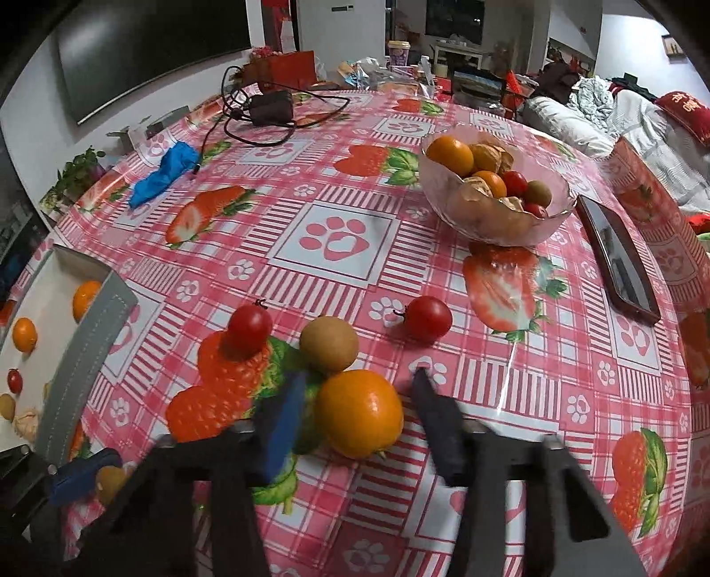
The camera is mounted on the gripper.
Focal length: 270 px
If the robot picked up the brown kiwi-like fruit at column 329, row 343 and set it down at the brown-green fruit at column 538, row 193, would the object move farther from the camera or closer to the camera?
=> farther
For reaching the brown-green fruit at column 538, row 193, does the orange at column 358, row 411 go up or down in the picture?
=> up
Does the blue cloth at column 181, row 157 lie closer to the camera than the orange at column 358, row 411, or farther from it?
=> farther
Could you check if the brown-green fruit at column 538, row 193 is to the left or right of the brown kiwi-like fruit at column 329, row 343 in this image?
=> right
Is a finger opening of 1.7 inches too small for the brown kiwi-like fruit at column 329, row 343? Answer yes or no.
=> no
